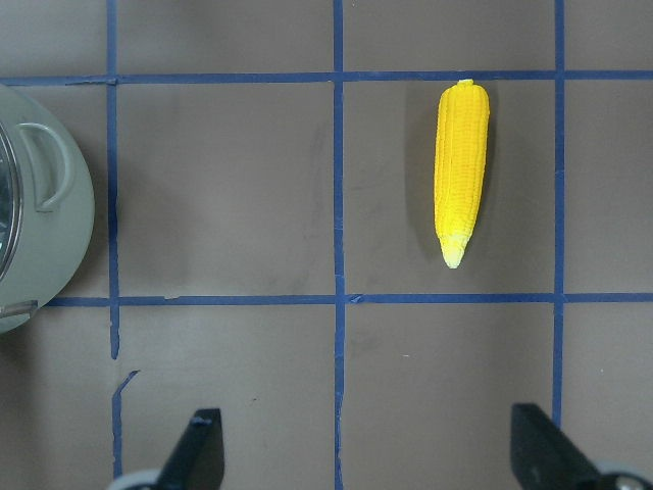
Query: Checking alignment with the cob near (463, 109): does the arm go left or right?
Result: right
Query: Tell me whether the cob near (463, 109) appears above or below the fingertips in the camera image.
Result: Above
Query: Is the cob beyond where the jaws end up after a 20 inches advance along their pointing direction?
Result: No
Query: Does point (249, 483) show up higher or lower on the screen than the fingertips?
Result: Lower
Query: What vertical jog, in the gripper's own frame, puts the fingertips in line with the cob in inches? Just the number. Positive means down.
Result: -6.2
